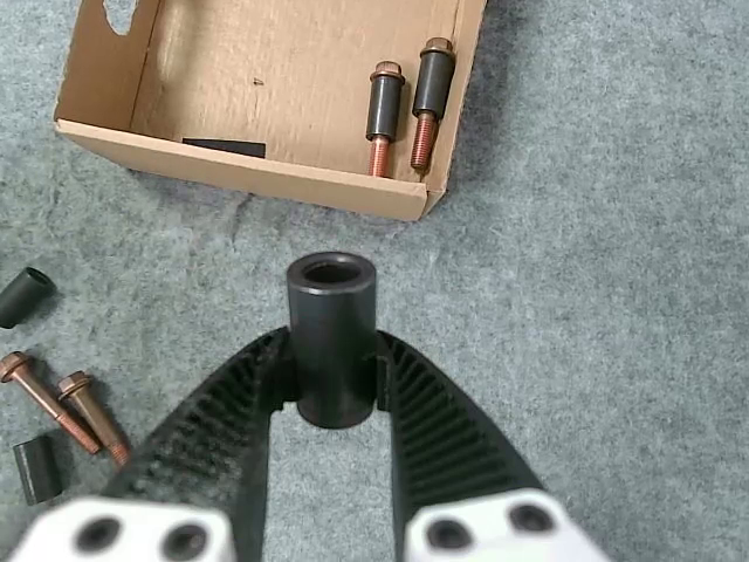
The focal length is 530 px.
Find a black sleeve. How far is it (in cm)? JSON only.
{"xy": [334, 299], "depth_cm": 11.7}
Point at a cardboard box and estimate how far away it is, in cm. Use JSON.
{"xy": [235, 175], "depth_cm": 27.7}
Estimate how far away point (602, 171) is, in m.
0.316
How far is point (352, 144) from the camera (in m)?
0.321
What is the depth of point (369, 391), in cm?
13.4
